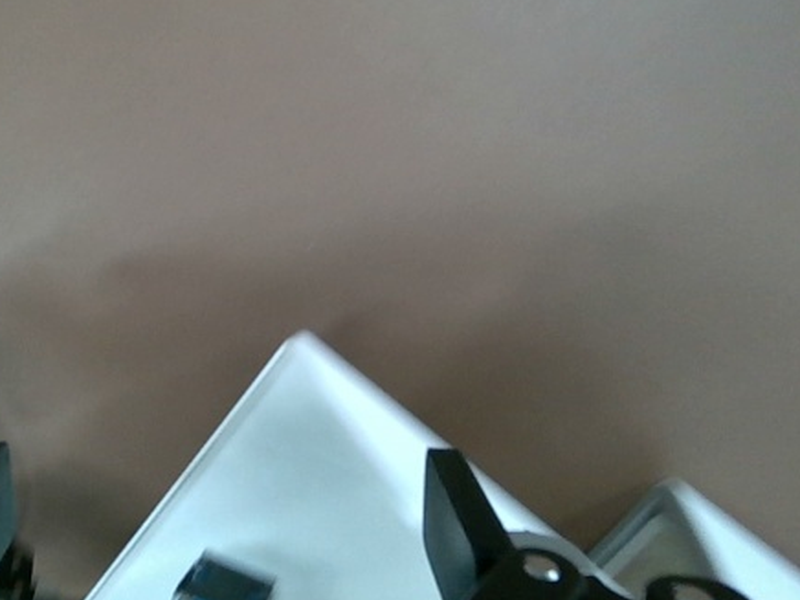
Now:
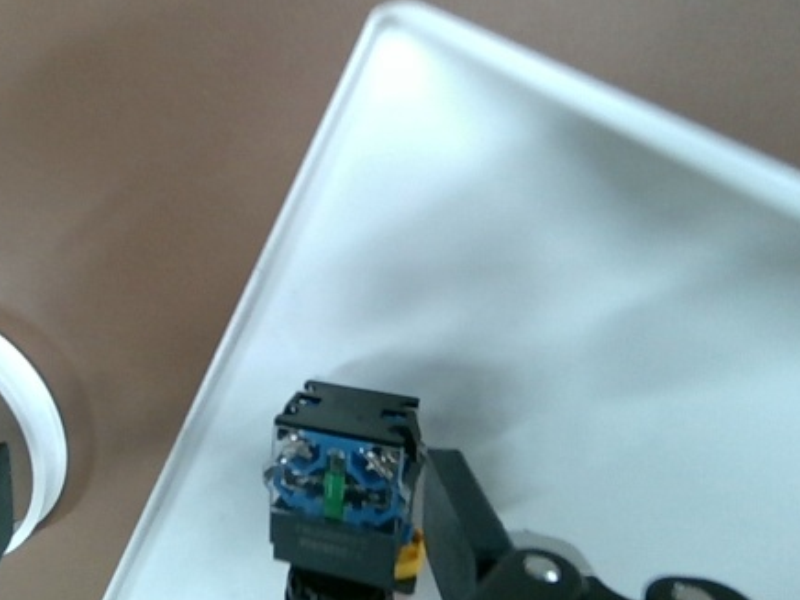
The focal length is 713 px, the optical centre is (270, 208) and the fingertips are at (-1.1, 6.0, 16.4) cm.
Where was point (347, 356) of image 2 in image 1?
[232, 538]
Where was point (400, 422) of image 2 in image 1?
out of view
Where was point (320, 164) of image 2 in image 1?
[240, 412]
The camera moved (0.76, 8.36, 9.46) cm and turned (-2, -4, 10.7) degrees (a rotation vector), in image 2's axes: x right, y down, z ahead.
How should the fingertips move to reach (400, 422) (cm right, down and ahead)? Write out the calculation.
Match in image 1: out of view, so can't triangulate
Depth by eye ≈ 19.0 cm
Right of the camera = (x - centre x) × depth / focal length = (400 - 270) × 19.0 / 713 = 3.5 cm
Down from the camera = (y - centre y) × depth / focal length = (422 - 208) × 19.0 / 713 = 5.7 cm
From the fingertips = (right, down, depth) - fingertips = (3.5, 5.7, 19.0) - (-1.1, 6.0, 16.4) = (4.6, -0.3, 2.6) cm
Between the fingers? no
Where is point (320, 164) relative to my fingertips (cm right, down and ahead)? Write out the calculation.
Match in image 1: (240, 412)
Lens distortion: small
Without the rotation = (240, 412) rotated by (2, 4, -10.7) degrees = (325, 383)
Shift in y = 383 - 164 = 219 px
Pixels from centre = 383 - 208 = 175 px
Depth = (focal length × move down - pixels from centre × move ahead) / shift = (713 × 8.36 - 175 × 9.46) / 219 = (5960.68 - 1655.5) / 219 = 4305.18 / 219 = 19.7 cm
Right of the camera = (x - centre x) × depth / focal length = (320 - 270) × 19.7 / 713 = 1.4 cm
Down from the camera = (y - centre y) × depth / focal length = (164 - 208) × 19.7 / 713 = -1.2 cm
From the fingertips = (right, down, depth) - fingertips = (1.4, -1.2, 19.7) - (-1.1, 6.0, 16.4) = (2.5, -7.2, 3.3) cm
Between the fingers? no
